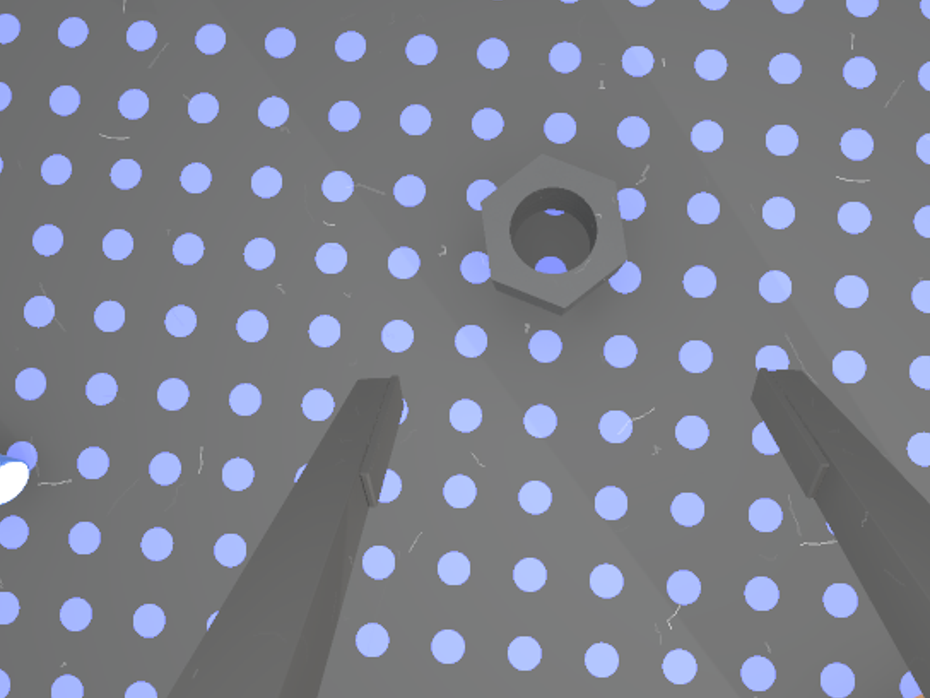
Tell the distance of the fingers tips to the nut seen at (571, 199). Use inches. Format: JSON -> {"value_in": 3}
Am I to the right of the point at (399, 269), meaning I should slide left? Format: JSON -> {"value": true}
Is the point at (117, 418) inside 3.1 inches of the manipulator's finger tips? Format: JSON -> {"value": false}
How far does the point at (399, 269) lie from the point of view of this shot, in inches? Format: JSON -> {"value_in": 7}
